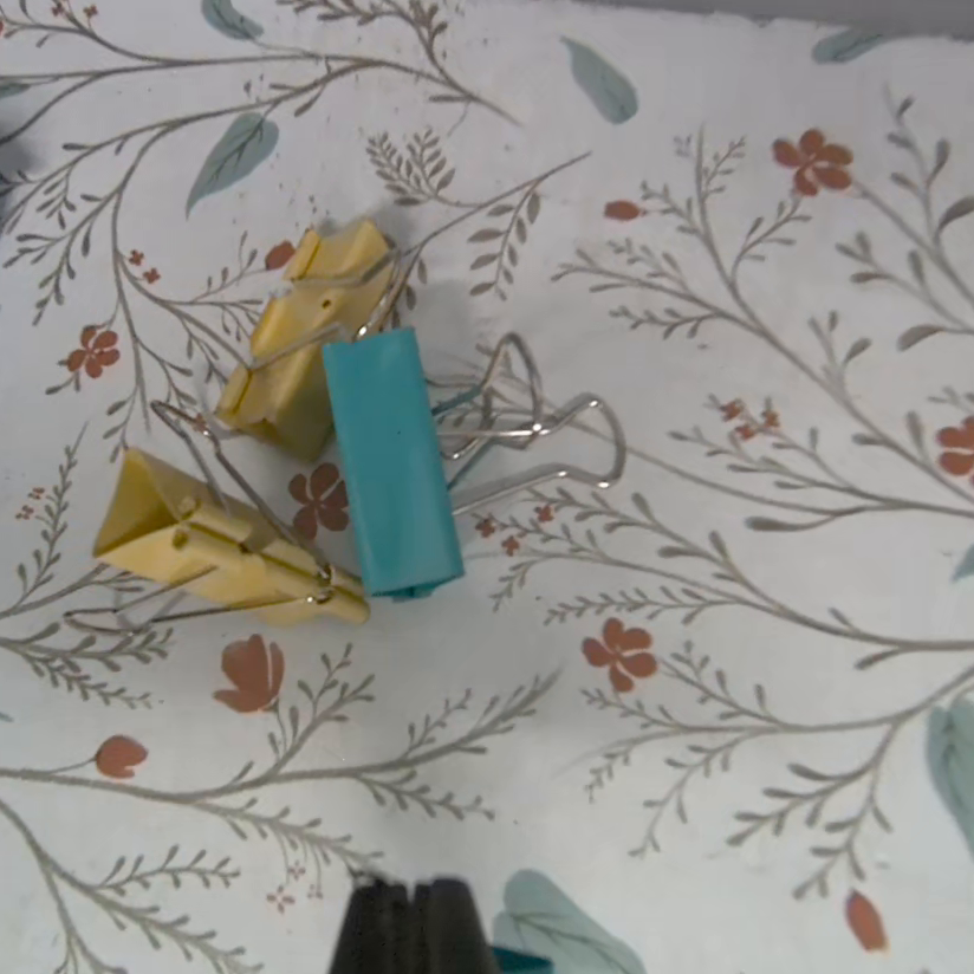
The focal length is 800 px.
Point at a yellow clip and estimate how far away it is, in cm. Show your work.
Position in the image: (341, 268)
Endpoints: (264, 440), (366, 221)
Apparent size = √((366 − 264)² + (440 − 221)²) = 242 px
Real size ≈ 5.2 cm
Depth = focal length × real size ÷ apparent size = 800 × 5.2 ÷ 242 = 17.2 cm
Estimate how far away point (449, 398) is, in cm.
19.0
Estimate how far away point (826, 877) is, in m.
0.155
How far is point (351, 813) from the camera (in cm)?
16.6
